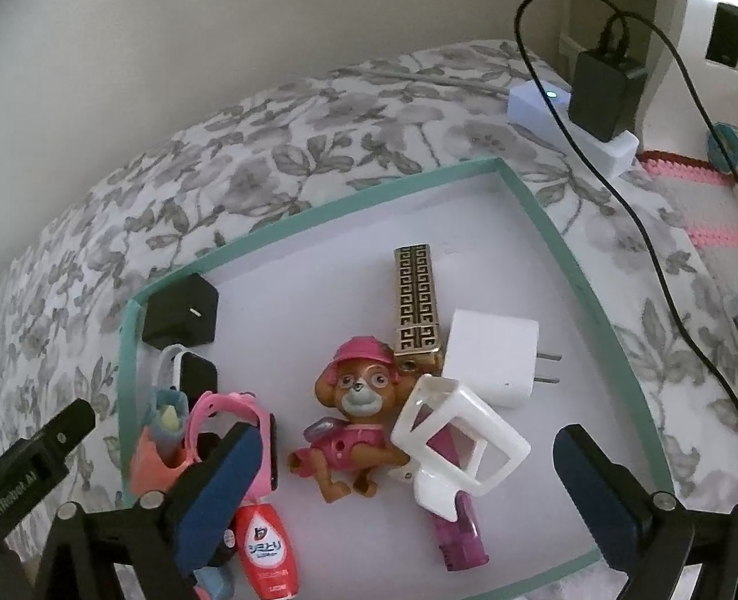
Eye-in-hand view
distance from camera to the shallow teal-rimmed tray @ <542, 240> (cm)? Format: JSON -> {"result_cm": 18.9}
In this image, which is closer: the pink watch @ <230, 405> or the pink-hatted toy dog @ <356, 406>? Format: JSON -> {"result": "pink-hatted toy dog"}
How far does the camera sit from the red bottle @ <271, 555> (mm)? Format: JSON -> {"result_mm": 135}
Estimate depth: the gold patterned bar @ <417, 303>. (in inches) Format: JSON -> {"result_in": 6.6}
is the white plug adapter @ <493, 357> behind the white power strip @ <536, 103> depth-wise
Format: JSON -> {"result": false}
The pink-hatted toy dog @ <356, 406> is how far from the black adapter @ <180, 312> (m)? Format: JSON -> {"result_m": 0.137}
